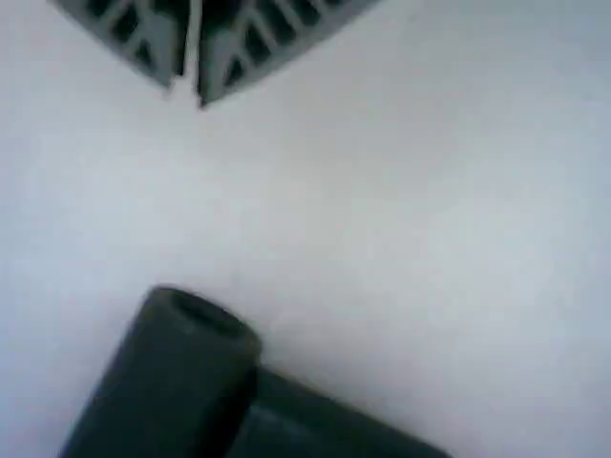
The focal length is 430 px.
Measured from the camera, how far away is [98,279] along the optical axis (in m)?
0.161

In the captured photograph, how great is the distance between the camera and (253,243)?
0.164 m

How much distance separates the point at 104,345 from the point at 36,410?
3.1 cm

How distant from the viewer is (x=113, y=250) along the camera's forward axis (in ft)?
0.538

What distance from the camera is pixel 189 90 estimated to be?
18.2 centimetres

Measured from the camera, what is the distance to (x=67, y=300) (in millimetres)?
160

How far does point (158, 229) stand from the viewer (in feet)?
0.544

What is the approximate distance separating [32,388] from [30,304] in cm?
3.0

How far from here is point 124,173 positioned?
17.2 centimetres

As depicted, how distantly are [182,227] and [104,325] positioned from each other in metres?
0.045

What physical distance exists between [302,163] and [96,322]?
9.7 centimetres

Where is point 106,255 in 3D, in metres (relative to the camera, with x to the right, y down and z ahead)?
(-0.079, 0.010, 0.164)

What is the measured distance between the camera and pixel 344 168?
0.171 m

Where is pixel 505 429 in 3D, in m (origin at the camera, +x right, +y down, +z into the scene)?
(0.064, 0.068, 0.146)

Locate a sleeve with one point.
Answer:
(163, 383)
